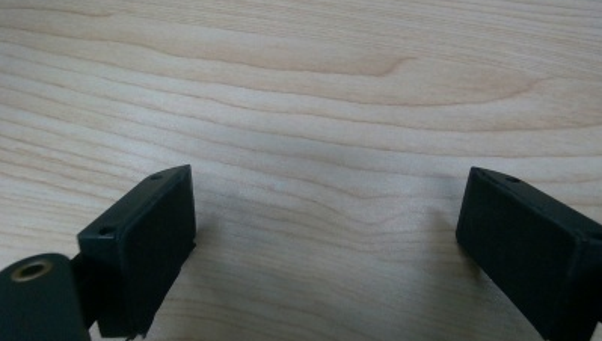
pixel column 193, row 15 depth value = 14.8 centimeters
pixel column 338, row 156 / pixel column 492, row 55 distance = 8.3 centimeters
nearest pick (pixel column 492, row 55, pixel column 18, row 335) = Pixel column 18, row 335
